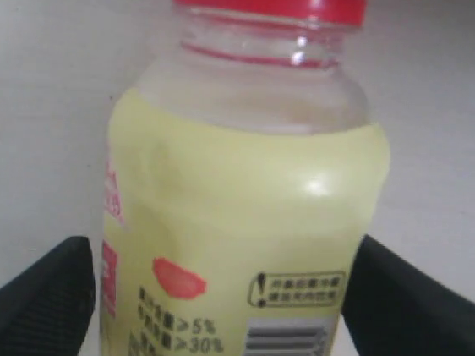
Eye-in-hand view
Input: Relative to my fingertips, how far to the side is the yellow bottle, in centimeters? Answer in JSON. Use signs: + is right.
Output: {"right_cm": 0.5}
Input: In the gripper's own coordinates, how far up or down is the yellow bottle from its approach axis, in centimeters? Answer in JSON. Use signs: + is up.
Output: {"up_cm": 4.5}
